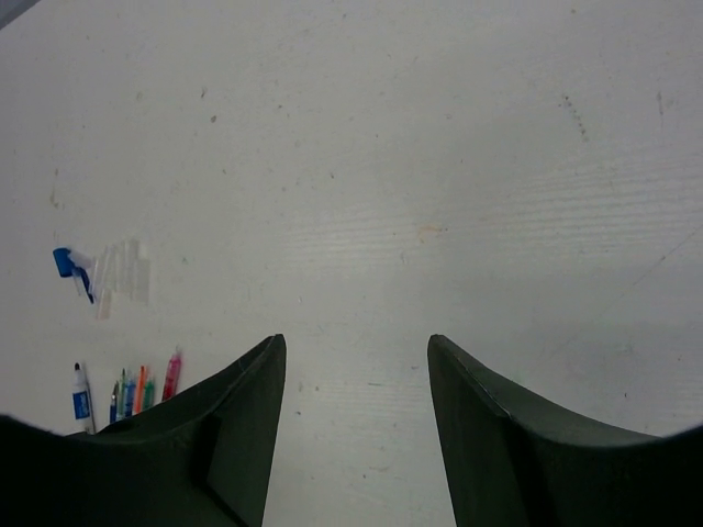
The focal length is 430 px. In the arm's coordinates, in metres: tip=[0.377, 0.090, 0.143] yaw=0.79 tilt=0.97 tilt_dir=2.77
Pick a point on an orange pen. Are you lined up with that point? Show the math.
Orange pen: pixel (143, 370)
Spot straight below the gripper: (466, 297)
Error right in the image ≈ -0.310 m
Error up in the image ≈ -0.082 m
Image right, in the arm's axes = (cos(yaw), sin(yaw)) = (cos(0.79), sin(0.79)) = (0.704, 0.710)
Image up, in the arm's axes = (-sin(yaw), cos(yaw)) = (-0.710, 0.704)
Move = error right × image right + error up × image up = -0.310 × (0.704, 0.710) + (-0.082) × (-0.710, 0.704) = (-0.160, -0.278) m
New position = tip + move = (0.377, 0.090) + (-0.160, -0.278) = (0.217, -0.188) m
Distance to move = √((-0.160)² + (-0.278)²) = 0.321 m
Lined up (within 0.02 m)? 0.321 ≥ 0.02, so no
